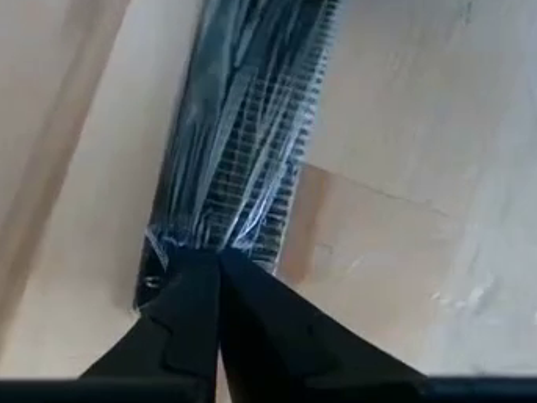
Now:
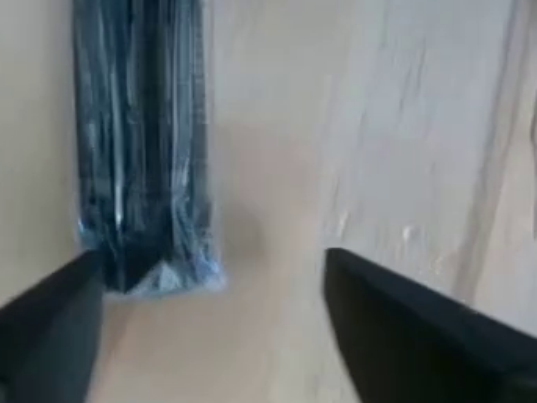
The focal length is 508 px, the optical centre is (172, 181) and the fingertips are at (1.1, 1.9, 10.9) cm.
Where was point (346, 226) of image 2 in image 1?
[481, 302]
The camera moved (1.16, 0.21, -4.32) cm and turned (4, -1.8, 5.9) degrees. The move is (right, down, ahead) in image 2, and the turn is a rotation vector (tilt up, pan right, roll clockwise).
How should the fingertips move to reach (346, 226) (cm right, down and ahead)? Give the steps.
In image 1: (481, 302)
Lens distortion: small
With the camera's turn undone = (481, 302) rotated by (-4, 1.8, -5.9) degrees = (522, 308)
Disparity in x = 522 − 346 = 176 px
Pixels from centre = 522 − 172 = 350 px
Depth = (focal length × move right − pixels from centre × move ahead) / disparity = (508 × 1.16 − 350 × (-4.32)) / 176 = (589.28 − (-1512)) / 176 = 2101.28 / 176 = 11.9 cm
Right of the camera = (x − centre x) × depth / focal length = (346 − 172) × 11.9 / 508 = 4.1 cm
Down from the camera = (y − centre y) × depth / focal length = (226 − 181) × 11.9 / 508 = 1.1 cm
From the fingertips = (right, down, depth) − fingertips = (4.1, 1.1, 11.9) − (1.1, 1.9, 10.9) = (3.0, -0.8, 1.0) cm
Would the fingertips close on that exact spot? maybe
